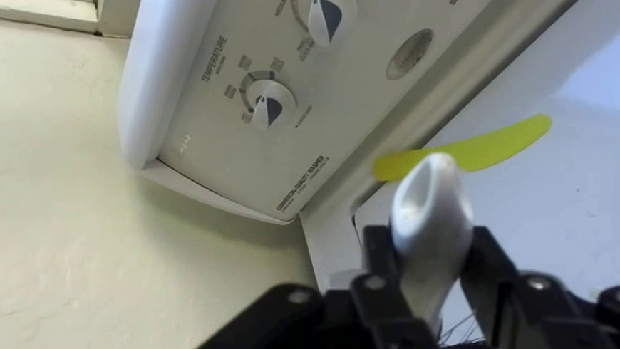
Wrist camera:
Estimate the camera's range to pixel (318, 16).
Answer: 0.317 m
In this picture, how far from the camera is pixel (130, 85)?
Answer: 0.459 m
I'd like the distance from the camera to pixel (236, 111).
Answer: 0.429 m
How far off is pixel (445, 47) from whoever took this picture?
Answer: 0.346 m
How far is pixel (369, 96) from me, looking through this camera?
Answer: 0.386 m
